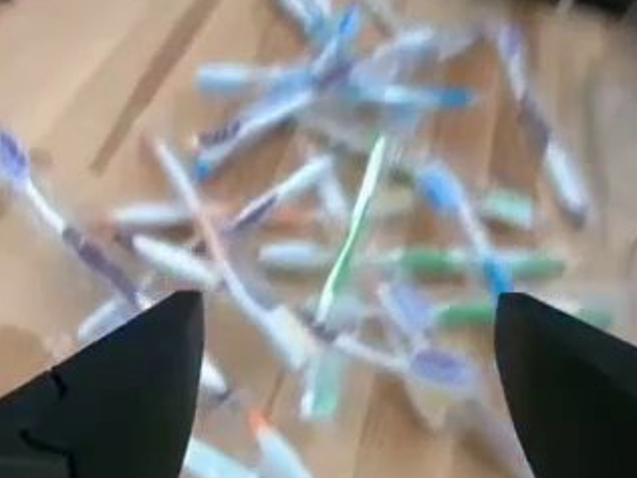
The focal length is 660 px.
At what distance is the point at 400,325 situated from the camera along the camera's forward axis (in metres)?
0.352

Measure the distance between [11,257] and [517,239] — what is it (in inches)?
11.37

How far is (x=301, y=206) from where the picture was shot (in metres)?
0.383

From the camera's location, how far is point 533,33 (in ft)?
1.837

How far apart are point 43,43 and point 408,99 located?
0.788 ft

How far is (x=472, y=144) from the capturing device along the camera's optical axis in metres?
0.455

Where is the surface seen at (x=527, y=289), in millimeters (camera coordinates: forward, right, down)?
(394, 122, 29)

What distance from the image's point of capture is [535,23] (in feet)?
1.869

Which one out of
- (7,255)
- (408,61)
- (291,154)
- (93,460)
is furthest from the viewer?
(408,61)

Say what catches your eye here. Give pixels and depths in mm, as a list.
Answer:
- toothbrushes (347,236): 372 mm

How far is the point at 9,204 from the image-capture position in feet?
1.107

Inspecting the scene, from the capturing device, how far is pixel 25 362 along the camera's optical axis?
295mm

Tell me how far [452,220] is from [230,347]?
145 millimetres

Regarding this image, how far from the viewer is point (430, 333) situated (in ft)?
1.168

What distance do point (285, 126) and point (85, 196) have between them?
133mm

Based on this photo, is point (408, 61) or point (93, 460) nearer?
point (93, 460)

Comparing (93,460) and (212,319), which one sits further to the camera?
(212,319)

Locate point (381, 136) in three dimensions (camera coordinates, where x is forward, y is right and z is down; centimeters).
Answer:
(42.5, 4.1, -6.7)
